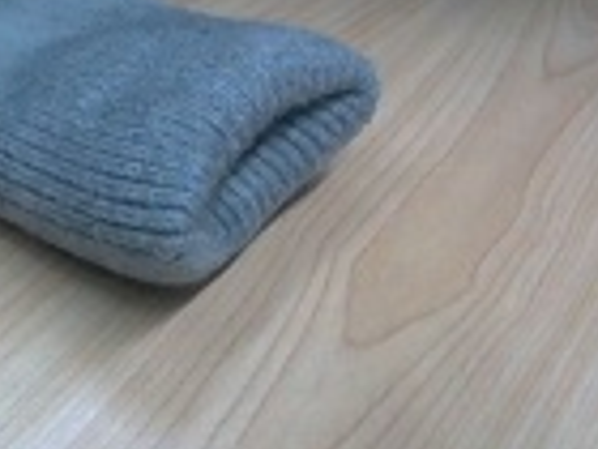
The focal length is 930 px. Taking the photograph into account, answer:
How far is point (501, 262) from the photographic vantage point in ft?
0.711

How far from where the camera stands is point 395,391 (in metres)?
0.183

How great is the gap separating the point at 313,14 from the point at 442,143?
0.233 feet

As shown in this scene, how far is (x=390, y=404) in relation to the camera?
0.592 feet

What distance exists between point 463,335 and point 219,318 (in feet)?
0.158

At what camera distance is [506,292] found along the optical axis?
21.0 centimetres

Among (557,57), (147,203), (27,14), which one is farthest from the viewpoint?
(557,57)

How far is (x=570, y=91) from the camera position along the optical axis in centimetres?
28.0

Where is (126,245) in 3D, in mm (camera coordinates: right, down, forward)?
(-33, 4, 175)

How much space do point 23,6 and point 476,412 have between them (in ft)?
0.463

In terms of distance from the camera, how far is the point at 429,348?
0.193 metres

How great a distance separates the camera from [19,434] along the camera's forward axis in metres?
0.160

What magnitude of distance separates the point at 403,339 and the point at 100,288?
0.061 meters

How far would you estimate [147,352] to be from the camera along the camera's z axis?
0.589 ft

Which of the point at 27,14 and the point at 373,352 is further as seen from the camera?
the point at 27,14

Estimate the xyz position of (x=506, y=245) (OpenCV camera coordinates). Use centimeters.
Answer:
(4.4, 0.4, 22.1)

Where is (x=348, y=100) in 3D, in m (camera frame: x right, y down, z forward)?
(0.010, -0.028, 0.215)

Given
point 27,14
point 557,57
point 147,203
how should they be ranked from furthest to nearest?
point 557,57, point 27,14, point 147,203

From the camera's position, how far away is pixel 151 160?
0.175 m

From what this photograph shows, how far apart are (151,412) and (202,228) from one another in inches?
1.38

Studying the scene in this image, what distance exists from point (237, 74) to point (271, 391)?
6.2 centimetres

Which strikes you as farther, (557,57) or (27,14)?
(557,57)

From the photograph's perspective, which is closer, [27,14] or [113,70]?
[113,70]
